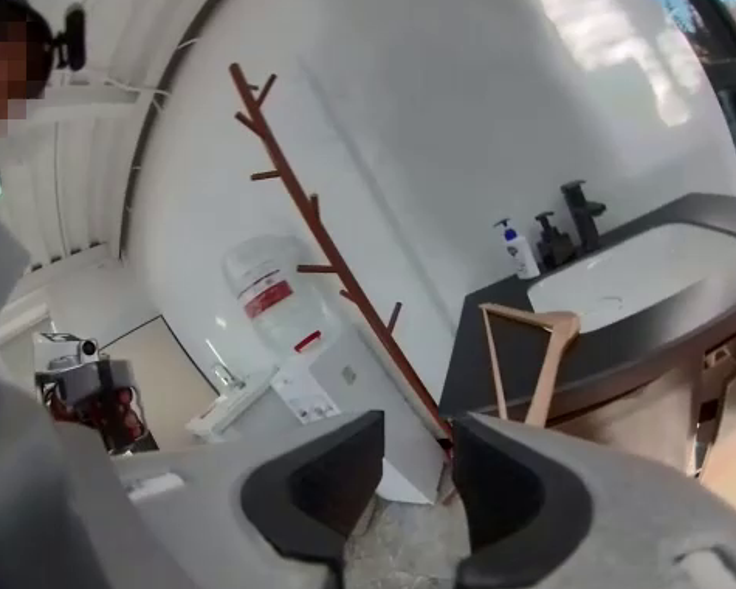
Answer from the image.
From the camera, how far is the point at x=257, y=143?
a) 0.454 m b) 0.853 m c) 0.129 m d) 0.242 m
b
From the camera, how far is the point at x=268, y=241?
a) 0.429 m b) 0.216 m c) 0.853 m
c
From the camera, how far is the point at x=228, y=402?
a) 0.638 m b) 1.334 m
b
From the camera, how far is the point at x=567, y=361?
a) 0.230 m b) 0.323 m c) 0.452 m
a
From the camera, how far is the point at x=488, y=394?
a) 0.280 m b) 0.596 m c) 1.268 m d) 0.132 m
a
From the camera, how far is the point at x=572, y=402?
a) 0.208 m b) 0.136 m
a
